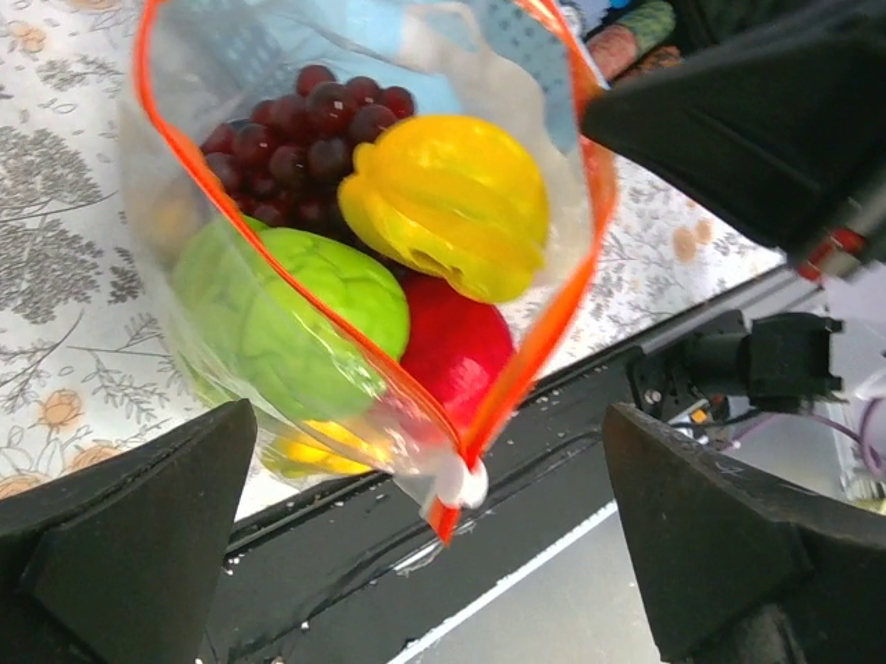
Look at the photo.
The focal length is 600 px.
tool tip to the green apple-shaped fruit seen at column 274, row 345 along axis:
37 millimetres
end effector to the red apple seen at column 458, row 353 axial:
68 millimetres
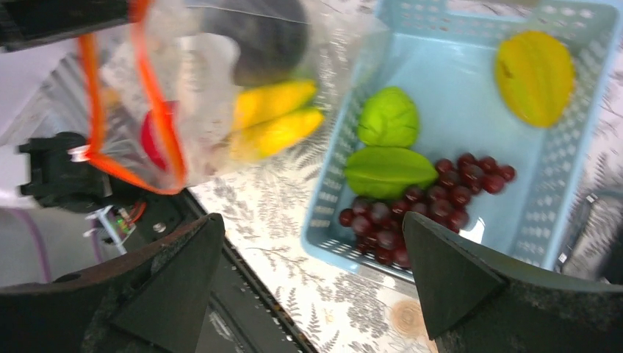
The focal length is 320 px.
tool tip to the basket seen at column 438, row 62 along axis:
268 millimetres
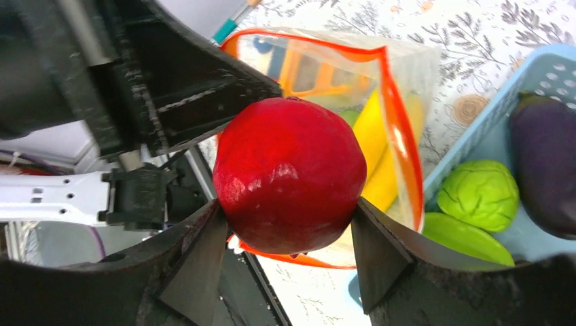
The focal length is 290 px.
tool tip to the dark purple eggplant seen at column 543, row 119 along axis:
119 millimetres
